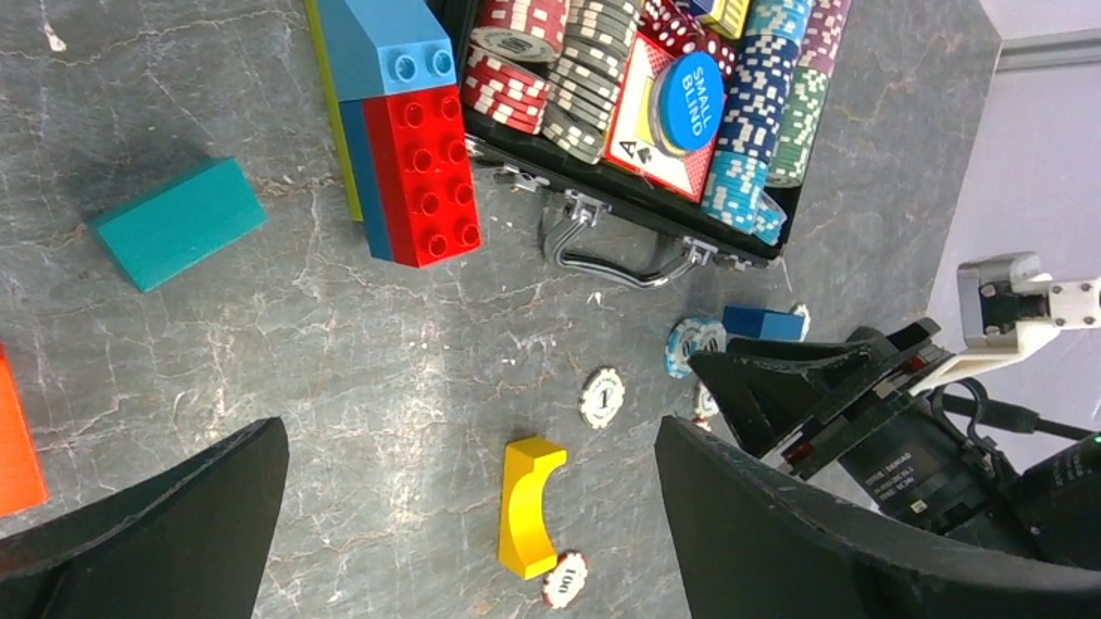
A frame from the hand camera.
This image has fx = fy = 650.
The blue block at pixel column 190, row 218 is approximately 1.0in in width.
Measured along its longest side, the blue block at pixel column 190, row 218 is about 2.0in.
Of the black case and the blue block at pixel column 190, row 218, nearest the camera position is the blue block.
